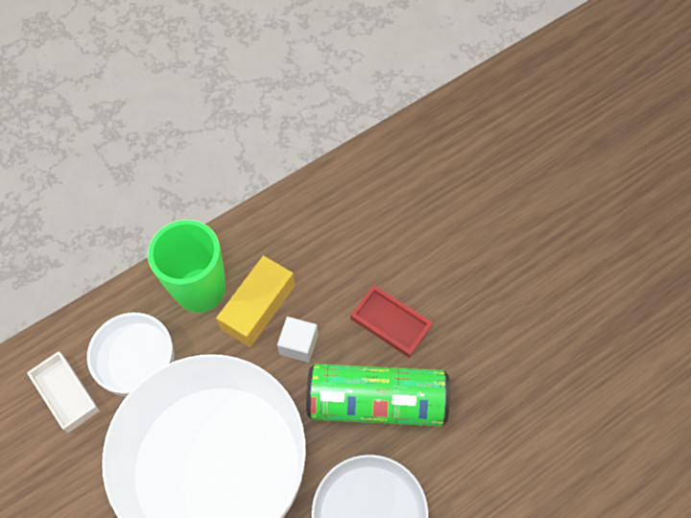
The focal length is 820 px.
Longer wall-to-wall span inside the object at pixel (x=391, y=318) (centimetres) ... 6.6 centimetres
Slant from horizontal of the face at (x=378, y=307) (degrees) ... 0°
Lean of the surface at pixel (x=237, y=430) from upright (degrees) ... 90°
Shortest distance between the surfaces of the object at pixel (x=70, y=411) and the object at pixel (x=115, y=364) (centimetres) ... 1.4 centimetres
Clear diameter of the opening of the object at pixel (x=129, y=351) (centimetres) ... 7.9 centimetres
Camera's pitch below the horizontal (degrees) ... 64°
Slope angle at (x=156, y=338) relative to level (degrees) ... 0°
